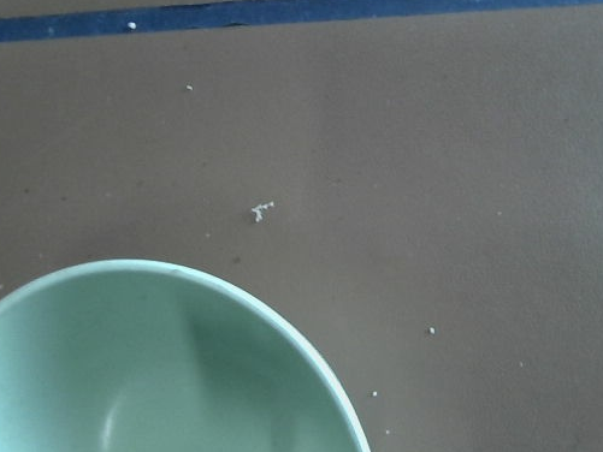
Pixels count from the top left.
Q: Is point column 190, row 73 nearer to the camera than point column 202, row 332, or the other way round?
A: point column 202, row 332
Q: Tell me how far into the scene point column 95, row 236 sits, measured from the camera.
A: around 21.8 cm
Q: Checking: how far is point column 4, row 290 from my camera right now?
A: around 22.5 cm
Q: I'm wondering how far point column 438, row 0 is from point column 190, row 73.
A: around 9.5 cm
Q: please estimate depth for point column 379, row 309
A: around 19.3 cm
